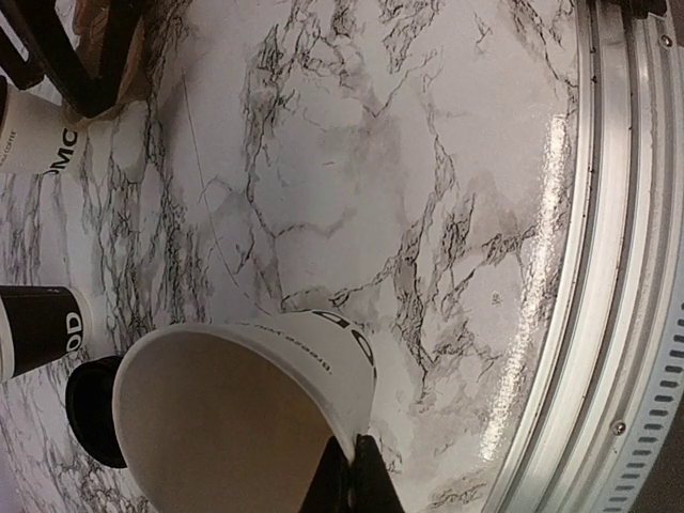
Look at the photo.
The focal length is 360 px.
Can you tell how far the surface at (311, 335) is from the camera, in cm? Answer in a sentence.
Looking through the camera, the surface at (311, 335) is about 12.5 centimetres away.
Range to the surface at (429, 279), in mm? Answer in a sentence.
The distance from the camera to the surface at (429, 279) is 207 millimetres.
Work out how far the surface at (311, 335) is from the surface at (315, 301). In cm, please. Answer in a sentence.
The actual distance between the surface at (311, 335) and the surface at (315, 301) is close to 9.9 centimetres.
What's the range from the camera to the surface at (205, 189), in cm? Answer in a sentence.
The range from the camera to the surface at (205, 189) is 24.1 centimetres.
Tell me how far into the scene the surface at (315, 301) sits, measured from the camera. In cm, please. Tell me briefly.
The depth of the surface at (315, 301) is 22.4 centimetres.
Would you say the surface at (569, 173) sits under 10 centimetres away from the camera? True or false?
False
